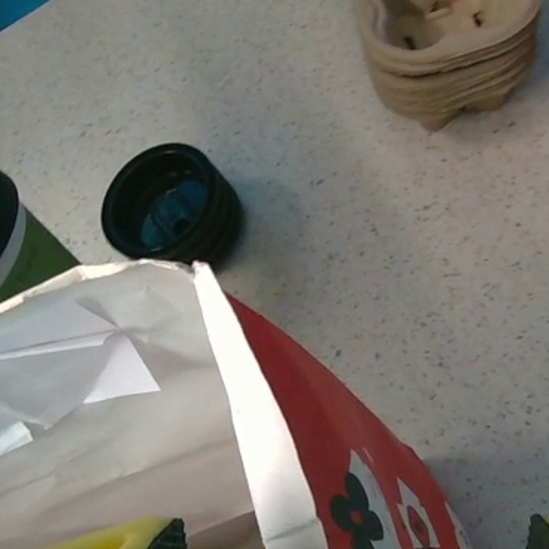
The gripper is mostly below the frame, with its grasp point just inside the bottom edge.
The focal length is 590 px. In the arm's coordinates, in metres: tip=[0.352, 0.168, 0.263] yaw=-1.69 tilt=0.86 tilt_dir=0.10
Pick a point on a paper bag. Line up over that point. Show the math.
Paper bag: at (38, 390)
Where the gripper would land: (355, 545)
Error right in the image ~ -0.091 m
Error up in the image ~ 0.039 m
Image right, in the arm's axes = (cos(yaw), sin(yaw)) = (cos(-1.69), sin(-1.69)) = (-0.119, -0.993)
Image up, in the arm's axes = (-sin(yaw), cos(yaw)) = (0.993, -0.119)
Move = error right * image right + error up * image up = -0.091 * (-0.119, -0.993) + 0.039 * (0.993, -0.119) = (0.050, 0.086) m
Goal = tip + move = (0.352, 0.168) + (0.050, 0.086) = (0.402, 0.254) m
Length of the move = sqrt(0.050**2 + 0.086**2) = 0.099 m
Lined up before the move (within 0.02 m)? 0.099 >= 0.02, so no
